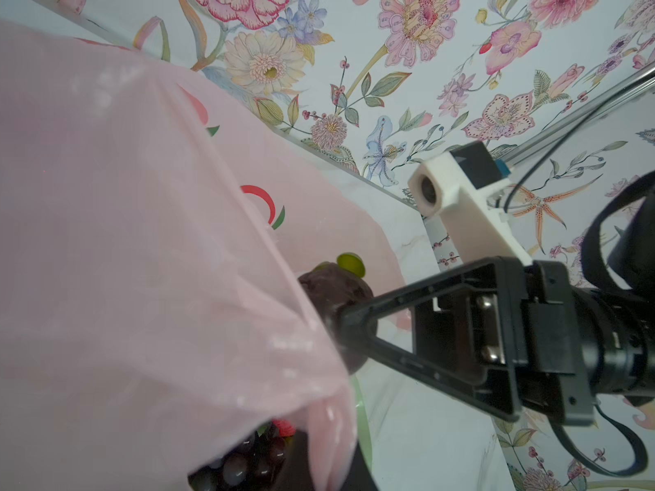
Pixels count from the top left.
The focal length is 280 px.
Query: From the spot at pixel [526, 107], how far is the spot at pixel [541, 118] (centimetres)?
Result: About 6.6 cm
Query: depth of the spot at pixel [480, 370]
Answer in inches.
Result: About 4.9 in
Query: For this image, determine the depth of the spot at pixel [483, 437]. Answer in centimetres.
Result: About 58.8 cm
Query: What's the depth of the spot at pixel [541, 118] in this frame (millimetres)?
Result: About 682 mm
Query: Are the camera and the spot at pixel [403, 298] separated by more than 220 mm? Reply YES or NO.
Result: NO
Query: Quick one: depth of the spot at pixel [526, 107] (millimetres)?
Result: About 653 mm
